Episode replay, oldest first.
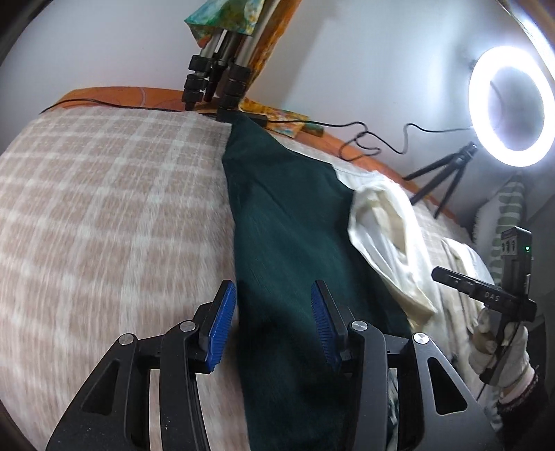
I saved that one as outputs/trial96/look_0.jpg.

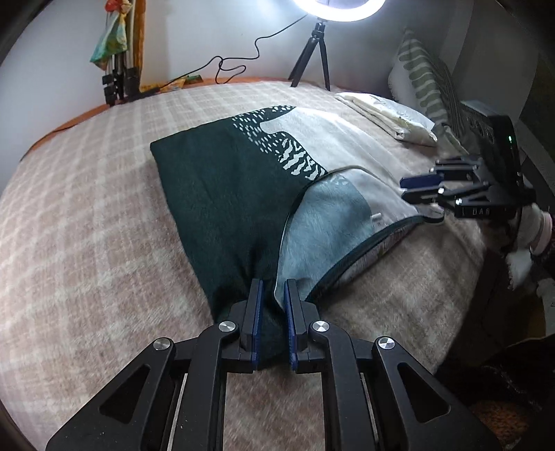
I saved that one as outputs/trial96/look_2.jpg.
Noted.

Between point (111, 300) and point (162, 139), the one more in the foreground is point (111, 300).
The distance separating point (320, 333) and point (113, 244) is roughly 14.8 cm.
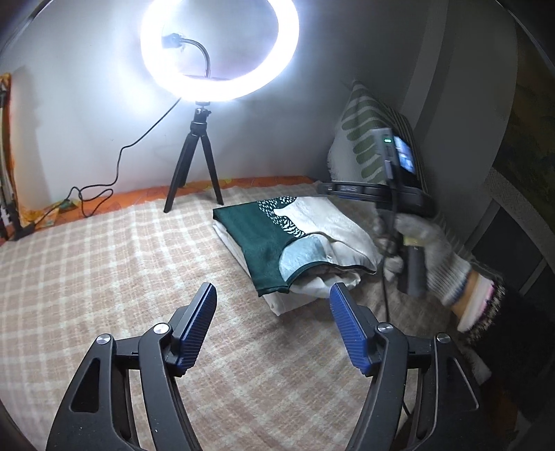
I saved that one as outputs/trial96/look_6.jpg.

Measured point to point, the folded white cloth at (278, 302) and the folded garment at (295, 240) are 11.5 cm apart.
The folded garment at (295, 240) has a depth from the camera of 34.3 cm.
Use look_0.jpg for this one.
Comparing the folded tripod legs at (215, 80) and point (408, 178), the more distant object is point (408, 178).
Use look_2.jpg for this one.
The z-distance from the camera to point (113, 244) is 12.6 cm.
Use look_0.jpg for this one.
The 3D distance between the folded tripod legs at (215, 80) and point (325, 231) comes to 23.3 cm.
